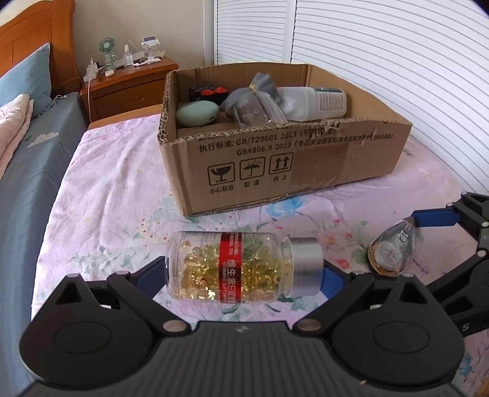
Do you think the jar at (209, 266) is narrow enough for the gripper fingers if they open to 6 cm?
Yep.
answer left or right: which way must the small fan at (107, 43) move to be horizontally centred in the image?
Right.
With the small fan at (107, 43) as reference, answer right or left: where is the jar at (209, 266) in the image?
Right.
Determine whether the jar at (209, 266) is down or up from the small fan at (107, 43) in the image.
Down.
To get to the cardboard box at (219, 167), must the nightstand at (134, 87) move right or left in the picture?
Right.
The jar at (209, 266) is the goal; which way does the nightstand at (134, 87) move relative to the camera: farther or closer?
Closer.
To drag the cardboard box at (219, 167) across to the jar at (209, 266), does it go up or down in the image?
Down.
